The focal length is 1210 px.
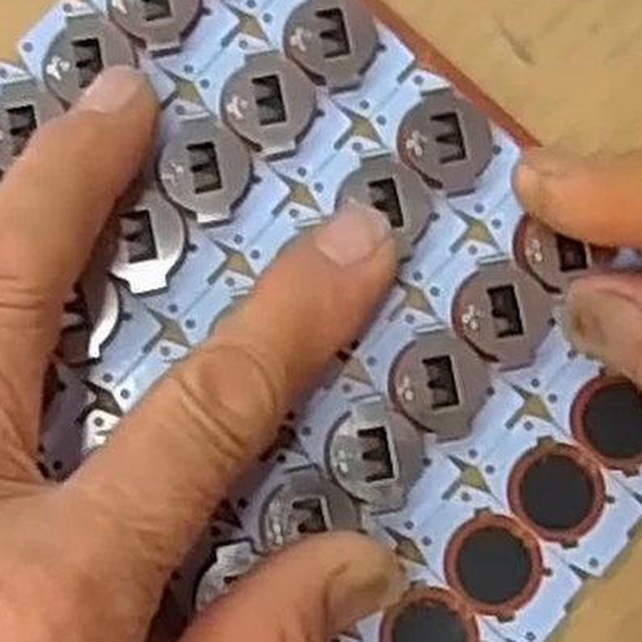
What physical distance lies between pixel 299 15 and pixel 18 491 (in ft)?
0.356

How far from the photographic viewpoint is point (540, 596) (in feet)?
0.739

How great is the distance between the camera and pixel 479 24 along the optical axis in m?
0.241

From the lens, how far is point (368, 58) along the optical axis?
0.765ft

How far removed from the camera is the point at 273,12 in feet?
0.774

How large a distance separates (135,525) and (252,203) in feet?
0.245

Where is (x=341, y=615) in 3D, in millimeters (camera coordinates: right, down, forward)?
(3, 51, 210)

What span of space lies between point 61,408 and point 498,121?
100 millimetres

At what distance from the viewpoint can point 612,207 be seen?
209 millimetres

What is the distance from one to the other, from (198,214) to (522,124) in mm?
66

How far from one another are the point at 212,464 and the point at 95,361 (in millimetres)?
45

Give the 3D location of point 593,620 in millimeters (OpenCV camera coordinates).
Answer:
(51, 56, 227)

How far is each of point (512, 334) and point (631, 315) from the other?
0.023m

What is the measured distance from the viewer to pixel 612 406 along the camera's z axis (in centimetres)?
23.1

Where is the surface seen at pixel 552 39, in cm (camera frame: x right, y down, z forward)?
(4.6, -5.6, 24.2)

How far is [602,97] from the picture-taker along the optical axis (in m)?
0.241

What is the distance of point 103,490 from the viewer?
0.597 ft

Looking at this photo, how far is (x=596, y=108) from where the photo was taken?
24.0 centimetres
